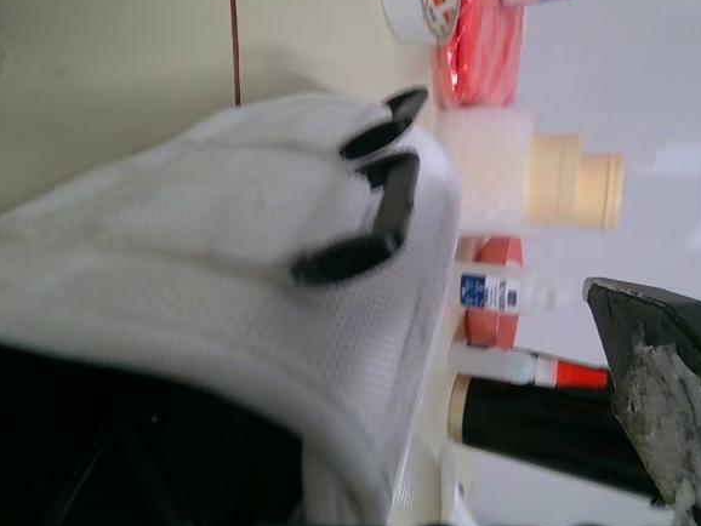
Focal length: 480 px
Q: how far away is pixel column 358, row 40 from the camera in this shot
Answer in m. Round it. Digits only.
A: 0.19
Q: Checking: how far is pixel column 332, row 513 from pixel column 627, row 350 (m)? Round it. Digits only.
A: 0.06
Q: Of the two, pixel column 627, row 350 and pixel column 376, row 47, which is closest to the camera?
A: pixel column 627, row 350
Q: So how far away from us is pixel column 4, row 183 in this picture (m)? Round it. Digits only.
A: 0.07
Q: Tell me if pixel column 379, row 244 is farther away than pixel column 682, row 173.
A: no
